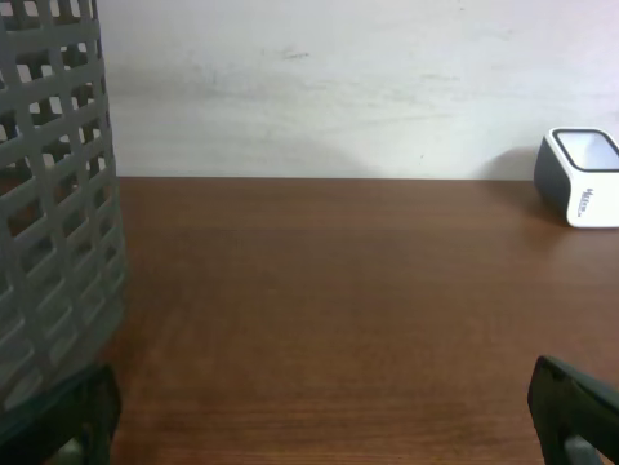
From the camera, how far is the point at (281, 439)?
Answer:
About 268 mm.
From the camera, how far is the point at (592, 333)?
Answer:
About 342 mm.
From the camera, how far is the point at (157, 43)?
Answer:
About 564 mm.
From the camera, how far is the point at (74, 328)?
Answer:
About 286 mm.
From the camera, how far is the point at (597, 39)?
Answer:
About 524 mm.
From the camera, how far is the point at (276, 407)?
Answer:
About 290 mm.
